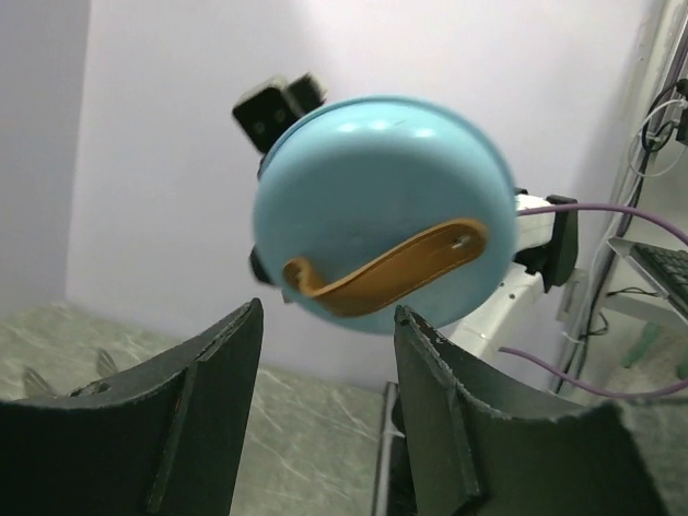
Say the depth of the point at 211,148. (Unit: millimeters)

Roughly 814 mm from the viewpoint.

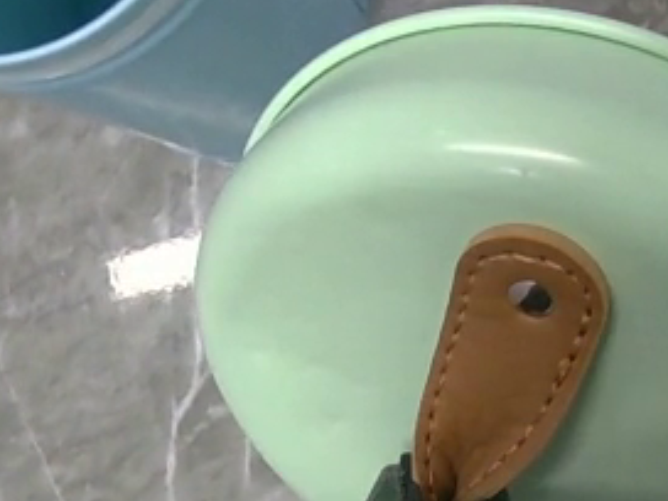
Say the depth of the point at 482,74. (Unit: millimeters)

Roughly 113 mm from the viewpoint.

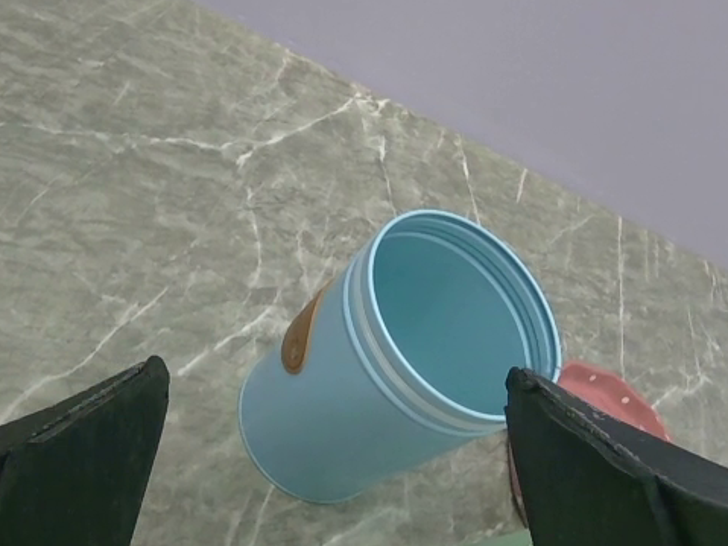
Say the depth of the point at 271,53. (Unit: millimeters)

Roughly 537 mm from the viewpoint.

